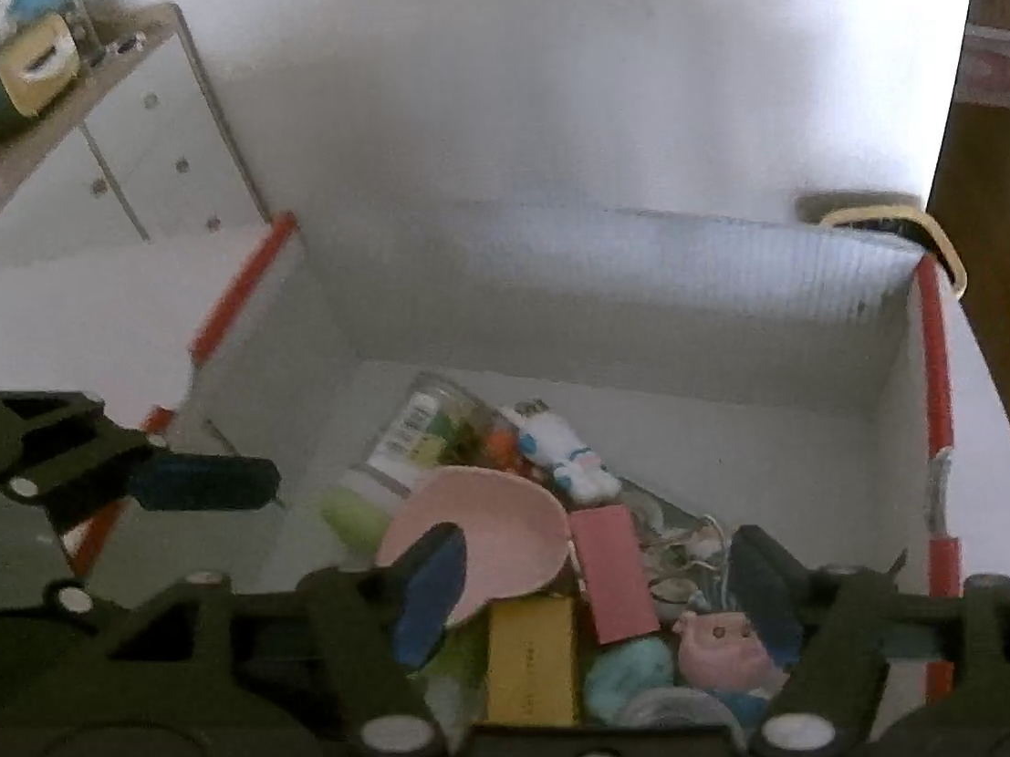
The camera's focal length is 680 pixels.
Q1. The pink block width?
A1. It's about 0.02 m across.

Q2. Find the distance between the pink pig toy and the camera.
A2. Maybe 0.20 m.

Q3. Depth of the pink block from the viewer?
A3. 0.23 m.

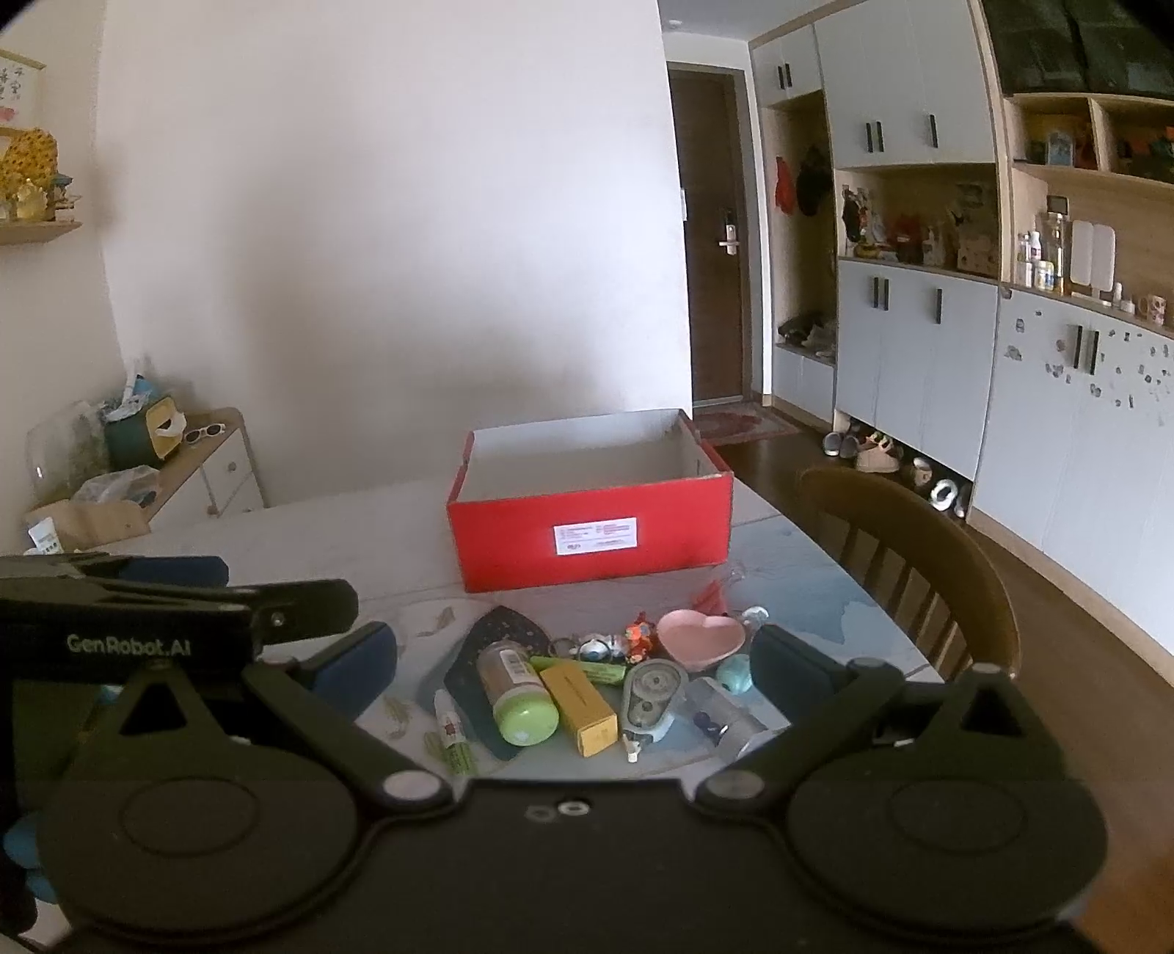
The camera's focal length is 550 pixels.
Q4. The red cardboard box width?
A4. It's about 0.26 m across.

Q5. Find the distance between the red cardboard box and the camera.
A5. Maybe 0.49 m.

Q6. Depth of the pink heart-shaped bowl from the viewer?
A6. 0.42 m.

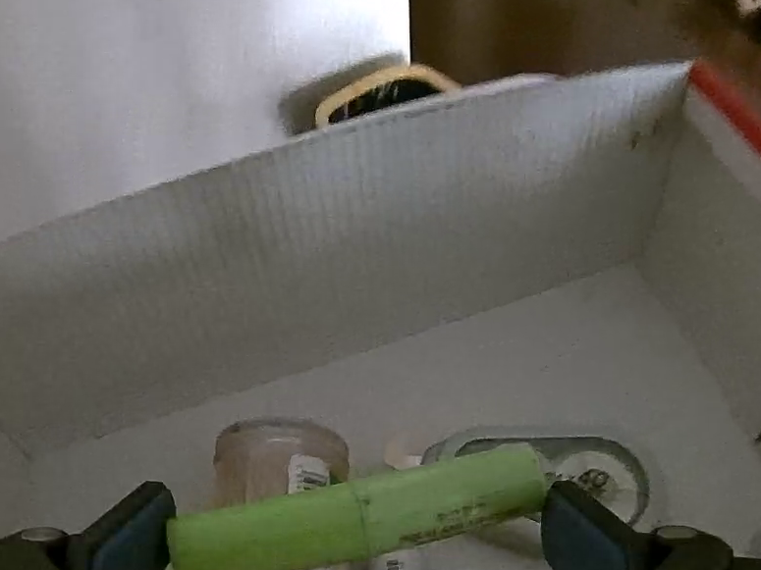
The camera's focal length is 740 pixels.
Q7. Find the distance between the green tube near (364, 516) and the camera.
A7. Maybe 0.13 m.

